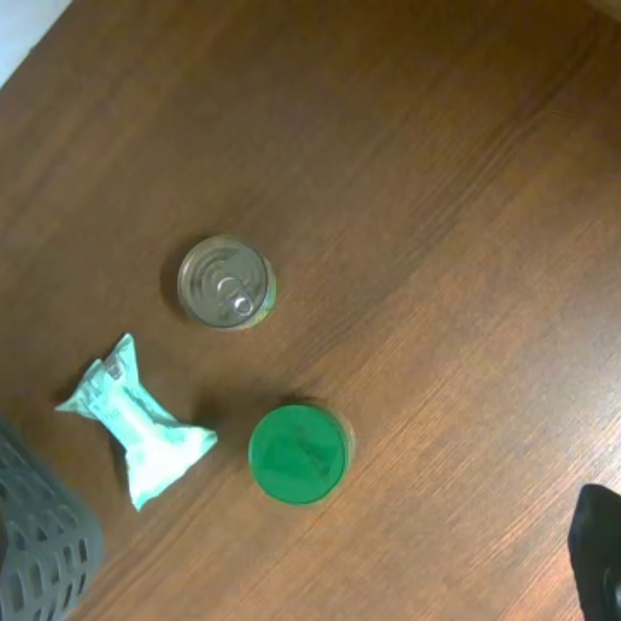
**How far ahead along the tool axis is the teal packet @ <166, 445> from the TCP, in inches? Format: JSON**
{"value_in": 11.0}

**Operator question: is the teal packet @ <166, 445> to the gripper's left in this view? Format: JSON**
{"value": true}

